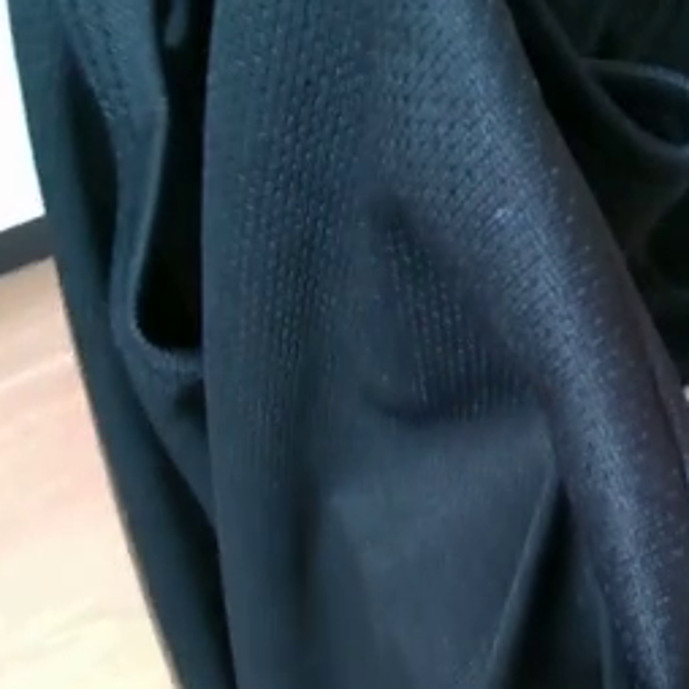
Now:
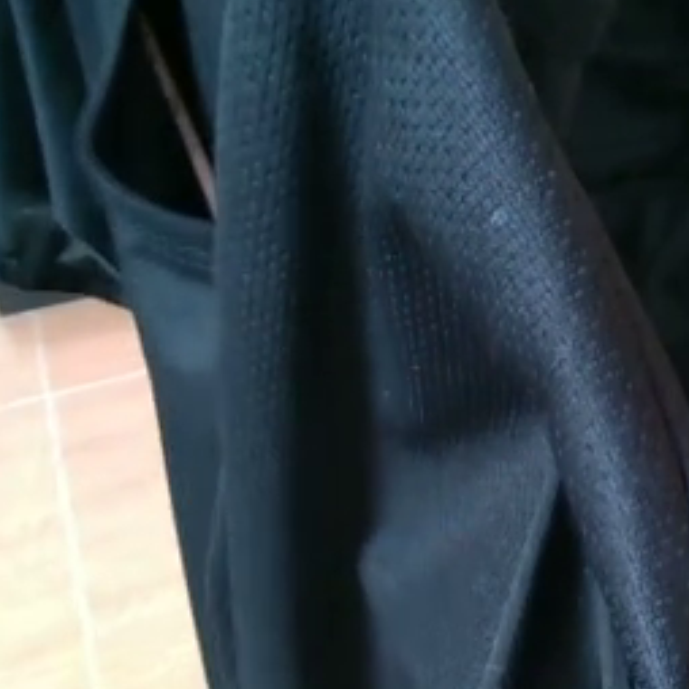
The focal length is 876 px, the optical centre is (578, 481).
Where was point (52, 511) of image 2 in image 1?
out of view
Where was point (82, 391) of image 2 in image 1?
out of view
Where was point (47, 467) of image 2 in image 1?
out of view
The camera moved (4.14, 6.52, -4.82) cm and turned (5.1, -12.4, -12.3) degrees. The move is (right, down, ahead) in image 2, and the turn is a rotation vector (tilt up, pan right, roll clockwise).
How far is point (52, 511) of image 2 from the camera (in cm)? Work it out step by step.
Same point in image 1: out of view, so can't triangulate
Estimated depth ~ 131.4 cm
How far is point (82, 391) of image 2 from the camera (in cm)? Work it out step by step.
Same point in image 1: out of view, so can't triangulate
Estimated depth ~ 145.7 cm
